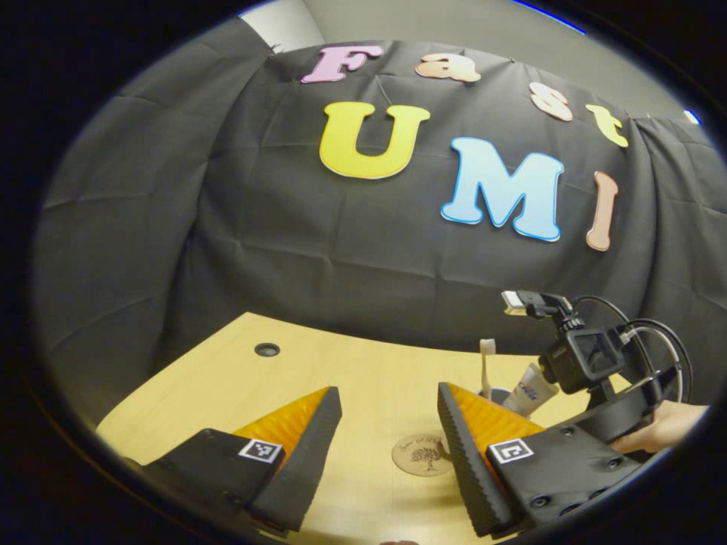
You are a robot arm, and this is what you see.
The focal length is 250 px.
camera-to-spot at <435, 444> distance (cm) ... 27
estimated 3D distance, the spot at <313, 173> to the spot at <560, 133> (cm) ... 94
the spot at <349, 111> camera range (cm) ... 70
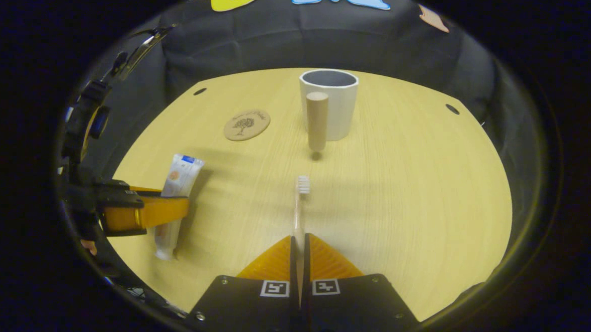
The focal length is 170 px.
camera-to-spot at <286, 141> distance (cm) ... 24
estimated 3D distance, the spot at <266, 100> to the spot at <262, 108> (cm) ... 3
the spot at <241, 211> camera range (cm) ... 18
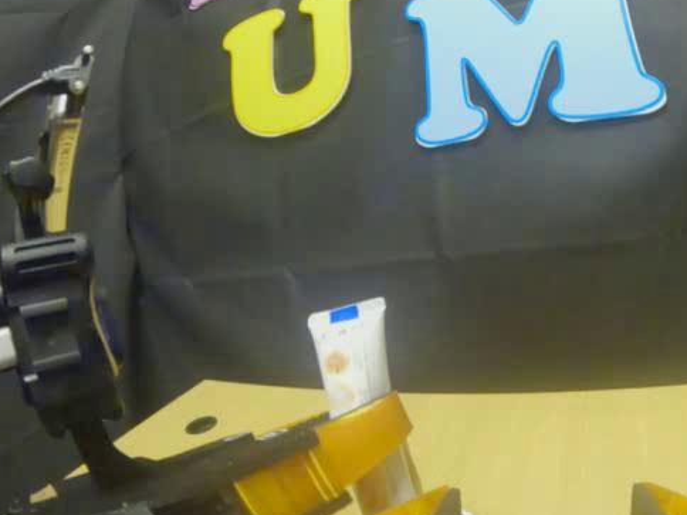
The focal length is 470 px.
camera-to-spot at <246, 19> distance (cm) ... 83
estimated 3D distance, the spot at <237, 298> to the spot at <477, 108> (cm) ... 60
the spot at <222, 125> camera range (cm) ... 88
